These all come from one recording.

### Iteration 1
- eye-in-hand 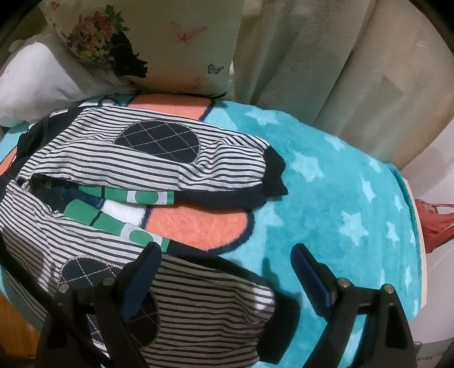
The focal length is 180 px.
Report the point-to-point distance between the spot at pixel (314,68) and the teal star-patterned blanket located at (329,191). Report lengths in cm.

20.2

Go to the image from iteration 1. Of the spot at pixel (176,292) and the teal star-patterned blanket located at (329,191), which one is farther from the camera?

teal star-patterned blanket located at (329,191)

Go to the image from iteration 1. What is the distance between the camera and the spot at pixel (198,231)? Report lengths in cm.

16.4


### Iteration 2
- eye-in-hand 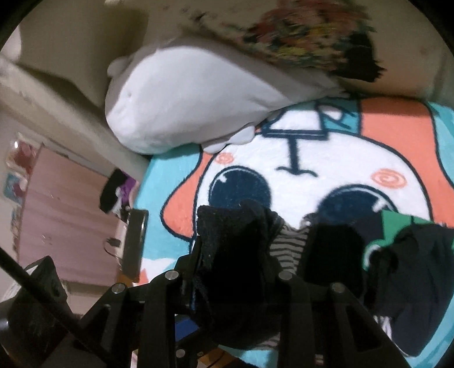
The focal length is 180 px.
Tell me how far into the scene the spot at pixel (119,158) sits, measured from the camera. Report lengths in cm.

38.9

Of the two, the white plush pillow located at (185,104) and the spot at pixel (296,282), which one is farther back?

white plush pillow located at (185,104)


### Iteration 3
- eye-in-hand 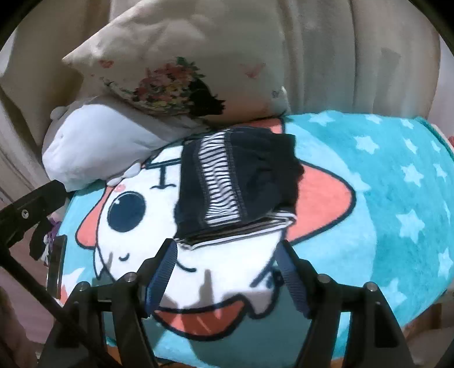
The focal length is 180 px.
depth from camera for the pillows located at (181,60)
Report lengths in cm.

20.1

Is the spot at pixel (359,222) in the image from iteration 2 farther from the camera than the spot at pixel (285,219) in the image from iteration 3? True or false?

False.

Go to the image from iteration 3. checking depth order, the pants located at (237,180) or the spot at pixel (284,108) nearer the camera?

pants located at (237,180)

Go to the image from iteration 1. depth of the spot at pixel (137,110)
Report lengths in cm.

22.1

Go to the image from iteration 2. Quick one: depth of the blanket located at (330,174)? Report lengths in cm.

18.5

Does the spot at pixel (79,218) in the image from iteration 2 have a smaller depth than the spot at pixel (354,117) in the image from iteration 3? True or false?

False.

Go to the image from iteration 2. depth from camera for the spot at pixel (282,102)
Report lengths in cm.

22.9

